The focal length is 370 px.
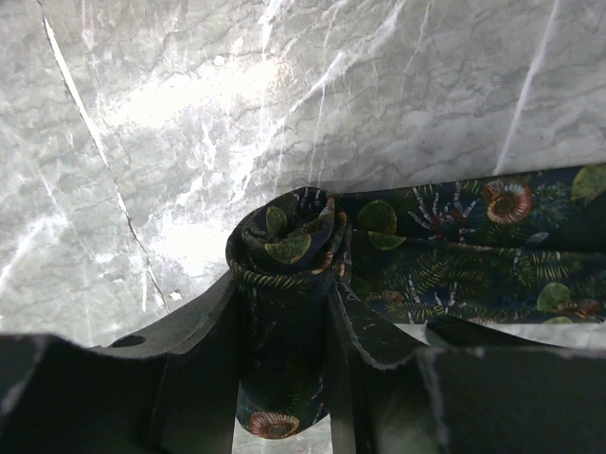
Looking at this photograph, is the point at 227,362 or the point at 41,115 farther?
the point at 41,115

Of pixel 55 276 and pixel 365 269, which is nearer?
pixel 365 269

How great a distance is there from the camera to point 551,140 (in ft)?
0.502

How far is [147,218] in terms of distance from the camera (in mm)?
185

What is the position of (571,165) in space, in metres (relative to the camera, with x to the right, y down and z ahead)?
(0.115, -0.027, 0.156)

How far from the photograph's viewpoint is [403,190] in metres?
0.162

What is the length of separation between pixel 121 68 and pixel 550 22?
0.567ft

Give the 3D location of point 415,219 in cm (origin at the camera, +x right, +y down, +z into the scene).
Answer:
(5.0, -0.4, 16.5)

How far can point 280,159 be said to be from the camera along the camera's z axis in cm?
16.7

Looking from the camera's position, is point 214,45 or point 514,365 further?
point 214,45

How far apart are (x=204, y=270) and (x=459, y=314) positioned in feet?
0.420

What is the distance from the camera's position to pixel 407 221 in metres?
0.165

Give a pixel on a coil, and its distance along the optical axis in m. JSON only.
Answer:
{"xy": [285, 248], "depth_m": 0.115}

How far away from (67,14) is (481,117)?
0.583 ft

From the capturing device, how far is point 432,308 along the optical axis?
0.174 meters

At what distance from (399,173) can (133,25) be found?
0.129 meters

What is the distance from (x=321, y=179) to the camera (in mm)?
169

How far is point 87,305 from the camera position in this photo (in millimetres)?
210
